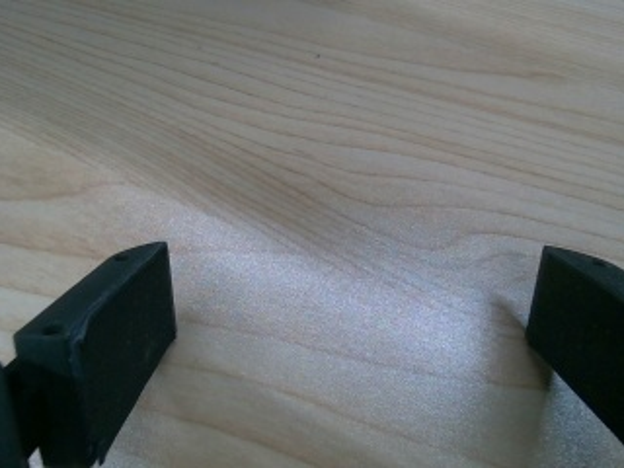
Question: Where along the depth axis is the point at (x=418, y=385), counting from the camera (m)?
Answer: 0.114 metres

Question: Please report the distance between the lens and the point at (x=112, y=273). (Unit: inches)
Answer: 3.0 inches

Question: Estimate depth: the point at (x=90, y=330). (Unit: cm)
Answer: 6.3 centimetres

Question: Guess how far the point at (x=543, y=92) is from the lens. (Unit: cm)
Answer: 16.3 centimetres

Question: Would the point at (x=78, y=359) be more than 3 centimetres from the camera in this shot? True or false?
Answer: true

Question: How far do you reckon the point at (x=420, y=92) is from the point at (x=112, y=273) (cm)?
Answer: 13.2 centimetres

